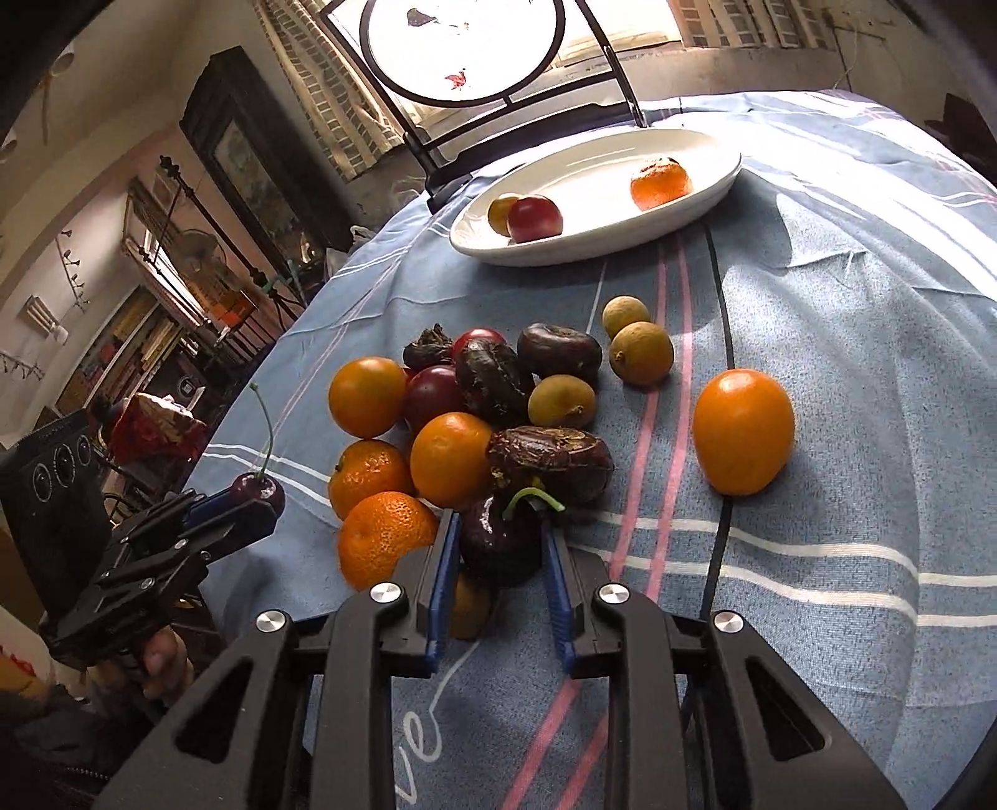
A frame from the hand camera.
Q1. Once the image is turned upside down by a half-turn rotation, is the dark wrinkled fruit @ (569,462) on the left or right of the tangerine @ (368,386)?
A1. Left

Q2. Would sliding the dark wrinkled fruit @ (569,462) a little leftward in the image bring it nearer to the orange @ (742,417)?
A2. No

Q3. If the tangerine @ (368,386) and the orange @ (742,417) traded places in a tray, with the tangerine @ (368,386) moving to where the orange @ (742,417) is, which way in the image would the tangerine @ (368,386) move, right or left?
A3. Right

